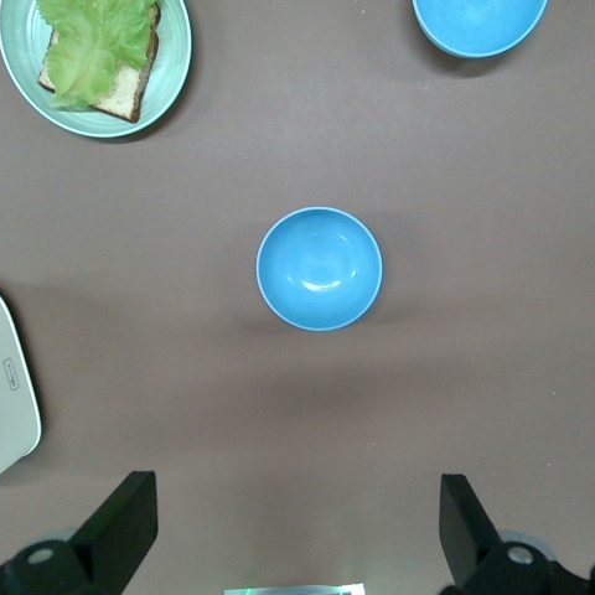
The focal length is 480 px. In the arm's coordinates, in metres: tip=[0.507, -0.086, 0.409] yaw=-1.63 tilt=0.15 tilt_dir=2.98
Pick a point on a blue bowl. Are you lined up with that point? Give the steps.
Blue bowl: at (320, 259)
Where the gripper would land: (327, 276)
Gap right in the image ~ -0.007 m
Gap up in the image ~ 0.020 m
Image right, in the arm's axes = (cos(yaw), sin(yaw)) = (cos(-1.63), sin(-1.63)) = (-0.059, -0.998)
Image up, in the arm's axes = (-sin(yaw), cos(yaw)) = (0.998, -0.059)
Move = gap right * image right + gap up * image up = -0.007 * (-0.059, -0.998) + 0.020 * (0.998, -0.059) = (0.020, 0.006) m
New position = tip + move = (0.507, -0.086) + (0.020, 0.006) = (0.527, -0.080) m
Length of the move = sqrt(0.020**2 + 0.006**2) = 0.021 m
Lined up (within 0.02 m)? 0.021 >= 0.02, so no
